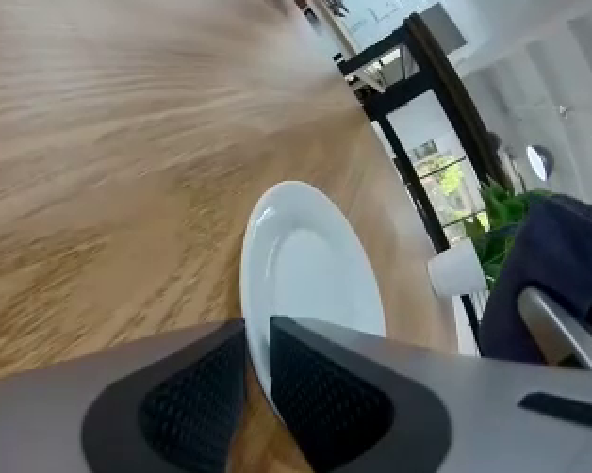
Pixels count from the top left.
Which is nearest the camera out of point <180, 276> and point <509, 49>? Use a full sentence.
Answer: Looking at point <180, 276> and point <509, 49>, the camera sits closer to point <180, 276>.
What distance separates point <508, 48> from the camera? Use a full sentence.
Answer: Point <508, 48> has a depth from the camera of 11.5 feet.
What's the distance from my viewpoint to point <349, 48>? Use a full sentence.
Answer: Measured from the camera, point <349, 48> is 4.4 feet away.
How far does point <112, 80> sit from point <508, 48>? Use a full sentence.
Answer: Point <508, 48> and point <112, 80> sit about 18.6 feet from each other.
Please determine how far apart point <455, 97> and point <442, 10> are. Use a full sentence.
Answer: The direct distance between point <455, 97> and point <442, 10> works out to 15.5 feet.
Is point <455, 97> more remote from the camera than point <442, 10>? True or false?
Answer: false
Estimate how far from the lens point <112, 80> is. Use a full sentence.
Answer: Measured from the camera, point <112, 80> is 0.3 feet away.
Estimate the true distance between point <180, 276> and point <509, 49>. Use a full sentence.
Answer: The distance from point <180, 276> to point <509, 49> is 18.7 feet.
